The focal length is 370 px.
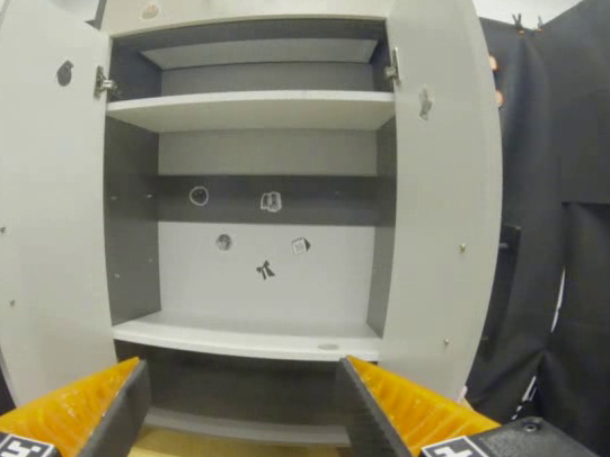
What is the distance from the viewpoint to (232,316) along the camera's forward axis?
33.96 inches

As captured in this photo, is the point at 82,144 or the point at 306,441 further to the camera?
the point at 306,441

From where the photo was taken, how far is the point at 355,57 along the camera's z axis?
713 mm

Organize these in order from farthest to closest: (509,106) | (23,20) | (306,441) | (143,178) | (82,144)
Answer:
(509,106) → (143,178) → (306,441) → (82,144) → (23,20)

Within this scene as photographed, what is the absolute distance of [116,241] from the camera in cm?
61.7

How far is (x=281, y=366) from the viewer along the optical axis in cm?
87.5

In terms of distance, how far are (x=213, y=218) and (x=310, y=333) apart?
0.385 meters

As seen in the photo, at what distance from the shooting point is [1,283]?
1.043 ft

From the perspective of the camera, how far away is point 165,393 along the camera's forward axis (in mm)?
716

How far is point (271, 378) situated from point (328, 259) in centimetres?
36.3

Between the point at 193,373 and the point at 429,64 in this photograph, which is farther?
the point at 193,373

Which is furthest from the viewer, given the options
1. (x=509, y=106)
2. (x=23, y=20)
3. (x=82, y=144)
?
(x=509, y=106)

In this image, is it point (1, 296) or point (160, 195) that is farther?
point (160, 195)

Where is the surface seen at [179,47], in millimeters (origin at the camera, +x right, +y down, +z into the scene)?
(-233, -413, 605)

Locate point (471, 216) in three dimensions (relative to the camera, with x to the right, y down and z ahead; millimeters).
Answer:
(146, -11, 290)

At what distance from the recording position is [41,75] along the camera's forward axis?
0.347 metres

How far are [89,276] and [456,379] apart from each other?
55.0cm

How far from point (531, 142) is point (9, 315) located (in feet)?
4.695

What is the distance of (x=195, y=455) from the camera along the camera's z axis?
0.647 m

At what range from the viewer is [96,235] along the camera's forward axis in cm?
53.0

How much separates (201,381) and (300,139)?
706 mm

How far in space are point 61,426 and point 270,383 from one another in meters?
0.804

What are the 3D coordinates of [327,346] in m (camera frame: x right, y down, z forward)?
(0.048, 0.242, 0.628)
